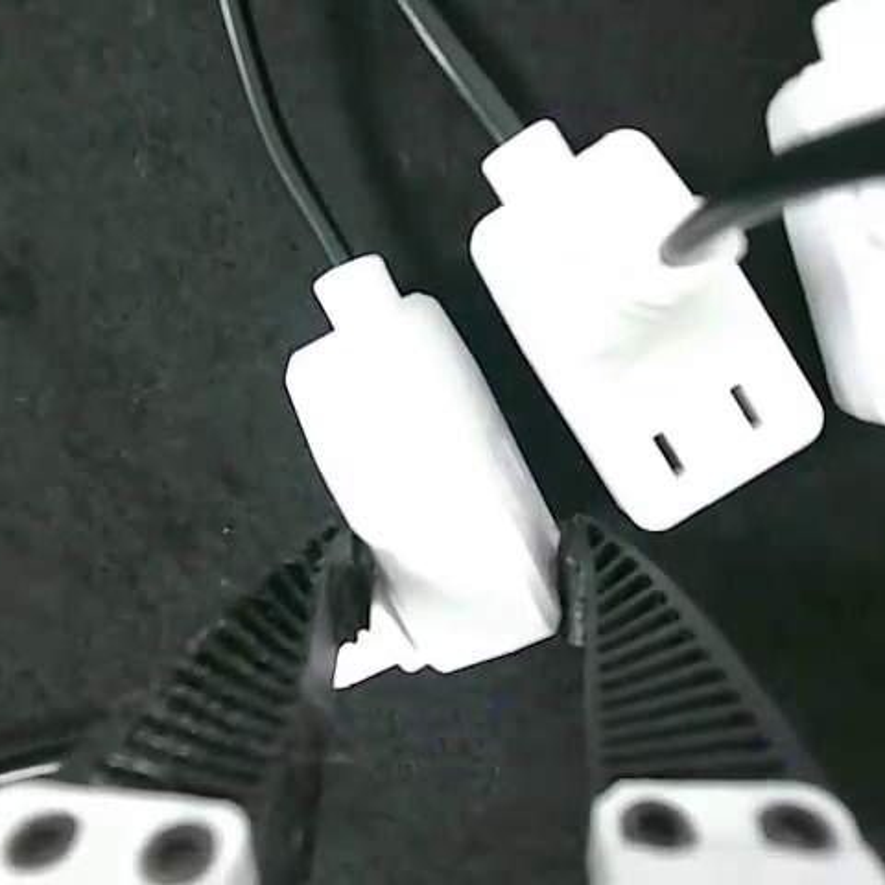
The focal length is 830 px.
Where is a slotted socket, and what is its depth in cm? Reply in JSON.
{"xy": [640, 351], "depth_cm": 10.9}
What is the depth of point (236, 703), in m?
0.091
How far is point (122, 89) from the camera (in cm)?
12.2
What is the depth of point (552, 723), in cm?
14.2
